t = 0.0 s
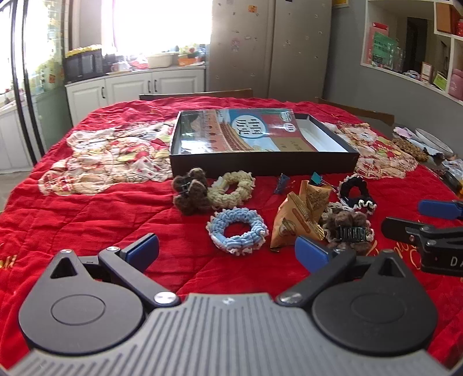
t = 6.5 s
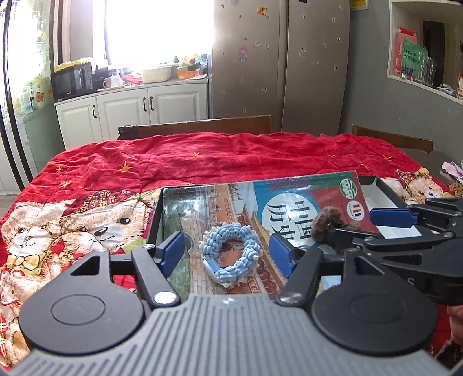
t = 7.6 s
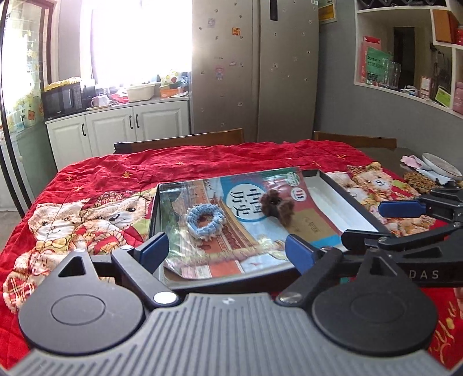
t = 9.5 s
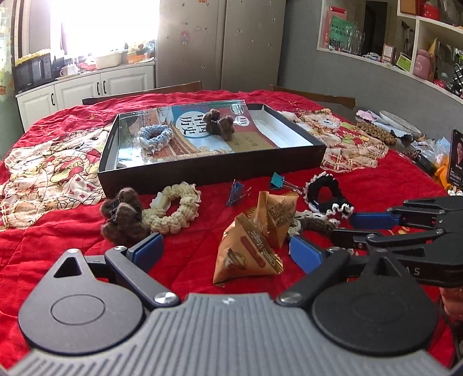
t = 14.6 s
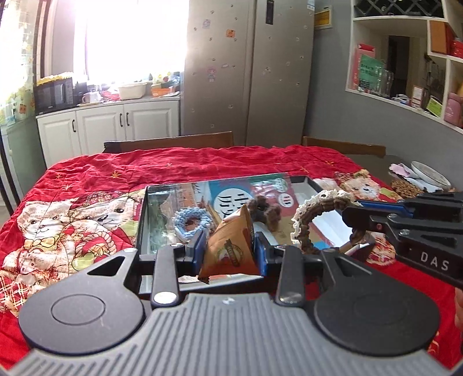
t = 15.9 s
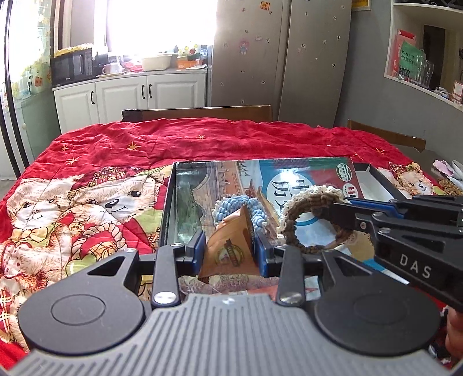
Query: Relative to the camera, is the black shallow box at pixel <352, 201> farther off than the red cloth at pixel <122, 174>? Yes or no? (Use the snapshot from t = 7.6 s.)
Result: No
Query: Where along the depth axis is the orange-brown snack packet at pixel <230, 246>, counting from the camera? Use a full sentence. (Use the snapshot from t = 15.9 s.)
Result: The distance between the lens and the orange-brown snack packet at pixel <230, 246> is 12.9 centimetres.
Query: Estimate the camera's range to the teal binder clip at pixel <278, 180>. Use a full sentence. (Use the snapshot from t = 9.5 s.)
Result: The teal binder clip at pixel <278, 180> lies at roughly 27.6 centimetres from the camera.
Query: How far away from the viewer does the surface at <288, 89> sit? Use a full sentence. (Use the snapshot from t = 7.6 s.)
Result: Relative to the camera, the surface at <288, 89> sits at a depth of 135.7 centimetres.
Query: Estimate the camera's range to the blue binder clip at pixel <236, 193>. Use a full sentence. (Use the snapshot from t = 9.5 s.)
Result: The z-distance from the camera to the blue binder clip at pixel <236, 193> is 23.7 centimetres.
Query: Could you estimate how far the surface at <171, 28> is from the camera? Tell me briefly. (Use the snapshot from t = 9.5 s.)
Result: The depth of the surface at <171, 28> is 106.4 centimetres.
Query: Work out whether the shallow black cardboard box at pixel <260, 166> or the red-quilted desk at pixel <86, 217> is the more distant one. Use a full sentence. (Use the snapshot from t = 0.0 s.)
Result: Comparing the shallow black cardboard box at pixel <260, 166> with the red-quilted desk at pixel <86, 217>, the object at greater depth is the shallow black cardboard box.
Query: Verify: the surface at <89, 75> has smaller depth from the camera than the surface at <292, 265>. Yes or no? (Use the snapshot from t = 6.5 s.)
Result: No
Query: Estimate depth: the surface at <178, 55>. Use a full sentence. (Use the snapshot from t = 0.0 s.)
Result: The z-distance from the camera to the surface at <178, 55> is 171.0 centimetres.
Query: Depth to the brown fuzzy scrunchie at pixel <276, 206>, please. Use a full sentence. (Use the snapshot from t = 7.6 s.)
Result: The camera's distance to the brown fuzzy scrunchie at pixel <276, 206> comes out to 31.0 centimetres.
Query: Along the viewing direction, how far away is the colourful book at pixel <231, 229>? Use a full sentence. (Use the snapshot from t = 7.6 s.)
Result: The camera's distance to the colourful book at pixel <231, 229> comes out to 31.0 centimetres.
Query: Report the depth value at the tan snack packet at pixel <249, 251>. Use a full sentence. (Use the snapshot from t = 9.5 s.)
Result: From where the picture was taken, the tan snack packet at pixel <249, 251> is about 15.7 centimetres away.
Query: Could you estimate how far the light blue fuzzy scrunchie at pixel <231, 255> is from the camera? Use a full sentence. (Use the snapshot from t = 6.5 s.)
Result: The light blue fuzzy scrunchie at pixel <231, 255> is at a depth of 20.3 centimetres.
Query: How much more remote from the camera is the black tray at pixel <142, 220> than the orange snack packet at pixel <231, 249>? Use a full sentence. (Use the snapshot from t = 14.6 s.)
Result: With the orange snack packet at pixel <231, 249> set to zero depth, the black tray at pixel <142, 220> sits at 15.7 centimetres.
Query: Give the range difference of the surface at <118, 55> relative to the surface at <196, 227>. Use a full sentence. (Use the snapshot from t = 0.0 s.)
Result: Relative to the camera, the surface at <118, 55> is deeper than the surface at <196, 227> by 139.3 centimetres.
